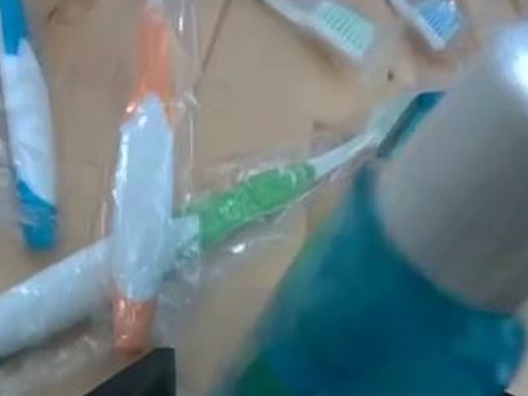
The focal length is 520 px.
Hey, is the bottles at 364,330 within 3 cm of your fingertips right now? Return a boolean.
false
